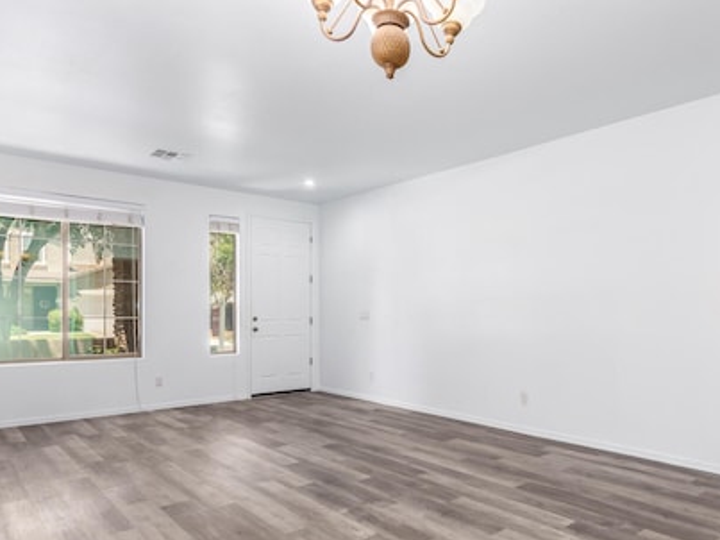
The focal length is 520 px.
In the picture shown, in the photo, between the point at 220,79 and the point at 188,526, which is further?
the point at 220,79

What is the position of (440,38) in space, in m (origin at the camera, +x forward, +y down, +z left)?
(3.04, -1.31, -0.48)

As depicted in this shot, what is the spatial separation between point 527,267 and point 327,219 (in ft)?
11.8

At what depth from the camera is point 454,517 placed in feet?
9.39

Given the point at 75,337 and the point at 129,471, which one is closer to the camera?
the point at 129,471

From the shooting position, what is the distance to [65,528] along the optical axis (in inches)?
120

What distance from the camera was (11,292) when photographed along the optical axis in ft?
19.8

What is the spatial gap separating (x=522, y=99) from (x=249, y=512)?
3330 mm

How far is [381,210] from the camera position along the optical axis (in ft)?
22.2

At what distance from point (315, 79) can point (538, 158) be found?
2.28 meters

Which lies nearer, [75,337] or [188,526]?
[188,526]

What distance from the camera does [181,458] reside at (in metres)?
4.36

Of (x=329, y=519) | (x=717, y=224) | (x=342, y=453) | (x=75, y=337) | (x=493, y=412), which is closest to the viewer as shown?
(x=329, y=519)

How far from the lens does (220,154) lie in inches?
219

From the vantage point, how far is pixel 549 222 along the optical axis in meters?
4.67

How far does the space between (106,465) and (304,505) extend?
1.89 meters

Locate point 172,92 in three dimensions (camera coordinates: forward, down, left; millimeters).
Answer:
(4012, -1222, 1265)

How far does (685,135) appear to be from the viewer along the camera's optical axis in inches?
146

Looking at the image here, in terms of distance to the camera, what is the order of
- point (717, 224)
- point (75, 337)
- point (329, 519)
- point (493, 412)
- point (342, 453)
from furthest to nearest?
1. point (75, 337)
2. point (493, 412)
3. point (342, 453)
4. point (717, 224)
5. point (329, 519)

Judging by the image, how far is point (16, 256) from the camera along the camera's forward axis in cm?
608

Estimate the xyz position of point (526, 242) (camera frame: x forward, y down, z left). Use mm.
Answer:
(4869, -264, -1609)

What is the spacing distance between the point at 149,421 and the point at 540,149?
16.0 feet

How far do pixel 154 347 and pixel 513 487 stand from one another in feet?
15.5
